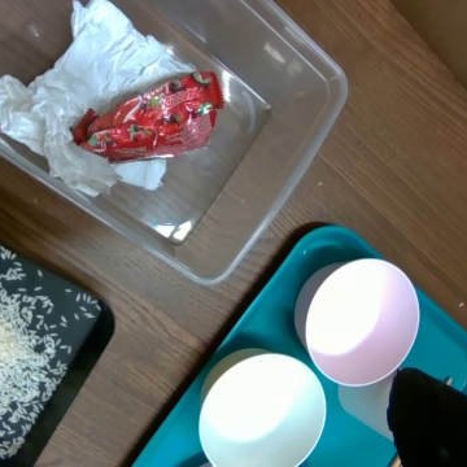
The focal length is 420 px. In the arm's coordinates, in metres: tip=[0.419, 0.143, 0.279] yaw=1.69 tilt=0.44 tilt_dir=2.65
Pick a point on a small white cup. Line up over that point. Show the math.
Small white cup: at (262, 395)
Going straight down, the gripper lands at: (103, 241)
Error right in the picture ≈ 0.149 m
Error up in the picture ≈ -0.150 m
Picture right, in the arm's axes = (cos(yaw), sin(yaw)) = (cos(1.69), sin(1.69)) = (-0.119, 0.993)
Picture up, in the arm's axes = (-sin(yaw), cos(yaw)) = (-0.993, -0.119)
Move = error right × picture right + error up × picture up = 0.149 × (-0.119, 0.993) + (-0.150) × (-0.993, -0.119) = (0.131, 0.166) m
New position = tip + move = (0.419, 0.143) + (0.131, 0.166) = (0.550, 0.309) m
Distance to move = √(0.131² + 0.166²) = 0.211 m
Lined up to begin with (within 0.02 m)? 0.211 ≥ 0.02, so no
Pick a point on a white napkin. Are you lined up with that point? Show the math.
White napkin: at (116, 62)
Going straight down, the gripper lands at: (103, 241)
Error right in the picture ≈ 0.008 m
Error up in the picture ≈ 0.144 m
Picture right, in the arm's axes = (cos(yaw), sin(yaw)) = (cos(1.69), sin(1.69)) = (-0.119, 0.993)
Picture up, in the arm's axes = (-sin(yaw), cos(yaw)) = (-0.993, -0.119)
Move = error right × picture right + error up × picture up = 0.008 × (-0.119, 0.993) + 0.144 × (-0.993, -0.119) = (-0.144, -0.009) m
New position = tip + move = (0.419, 0.143) + (-0.144, -0.009) = (0.275, 0.134) m
Distance to move = √((-0.144)² + (-0.009)²) = 0.144 m
Lined up (within 0.02 m)? 0.144 ≥ 0.02, so no
